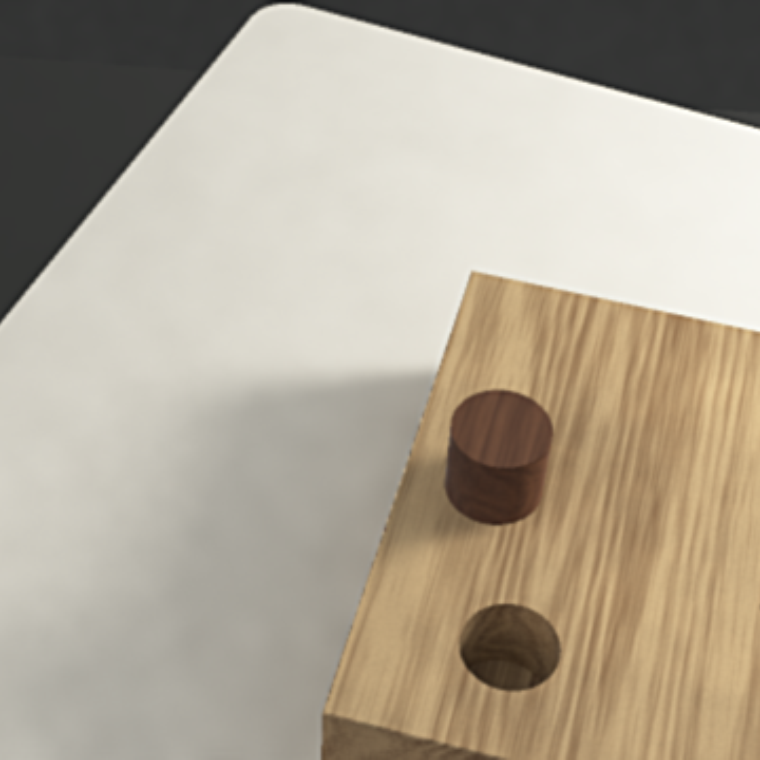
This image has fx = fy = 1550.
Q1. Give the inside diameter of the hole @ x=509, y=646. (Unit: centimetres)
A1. 3

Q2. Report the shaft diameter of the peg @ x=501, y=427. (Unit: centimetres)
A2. 3

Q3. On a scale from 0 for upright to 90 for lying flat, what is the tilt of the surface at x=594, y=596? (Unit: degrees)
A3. 90

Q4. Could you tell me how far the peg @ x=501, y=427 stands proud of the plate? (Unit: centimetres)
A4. 3

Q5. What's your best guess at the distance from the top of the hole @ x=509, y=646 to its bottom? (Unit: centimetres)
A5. 3

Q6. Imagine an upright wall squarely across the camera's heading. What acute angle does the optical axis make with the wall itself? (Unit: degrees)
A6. 42

